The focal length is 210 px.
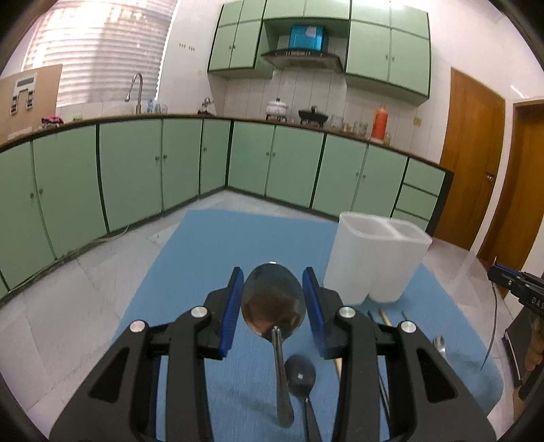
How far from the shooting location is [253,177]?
2.069 m

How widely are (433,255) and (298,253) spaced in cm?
187.7

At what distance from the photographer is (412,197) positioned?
4.923 feet

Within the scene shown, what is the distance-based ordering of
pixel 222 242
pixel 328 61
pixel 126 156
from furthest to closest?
pixel 328 61
pixel 126 156
pixel 222 242

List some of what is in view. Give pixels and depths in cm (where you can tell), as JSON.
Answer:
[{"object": "dark spoon", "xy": [300, 376], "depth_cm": 16.9}, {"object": "large spoon", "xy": [272, 301], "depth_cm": 10.5}, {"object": "small silver spoon", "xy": [439, 343]}]

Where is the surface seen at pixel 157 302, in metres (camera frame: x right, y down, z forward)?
(-0.157, 0.106, 0.237)

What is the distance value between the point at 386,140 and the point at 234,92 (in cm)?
197.9

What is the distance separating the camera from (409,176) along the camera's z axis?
1.453 meters

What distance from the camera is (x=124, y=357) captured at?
0.046 metres

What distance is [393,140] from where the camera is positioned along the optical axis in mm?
1849

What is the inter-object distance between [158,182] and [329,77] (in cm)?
203.2

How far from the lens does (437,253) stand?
1.607 m

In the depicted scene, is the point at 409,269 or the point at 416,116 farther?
the point at 416,116

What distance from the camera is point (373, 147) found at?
1.504 metres

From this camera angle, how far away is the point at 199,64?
175.3 cm

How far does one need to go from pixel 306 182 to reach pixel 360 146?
1.951ft

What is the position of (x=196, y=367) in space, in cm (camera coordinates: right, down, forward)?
(-2.3, 4.3, 4.8)

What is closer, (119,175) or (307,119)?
(119,175)
